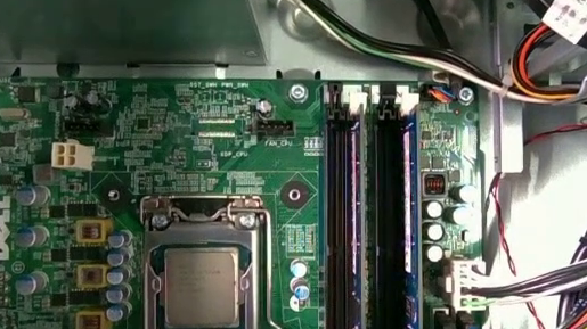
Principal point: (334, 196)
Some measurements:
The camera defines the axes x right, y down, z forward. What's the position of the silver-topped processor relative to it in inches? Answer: -2.1, 1.5, 7.2
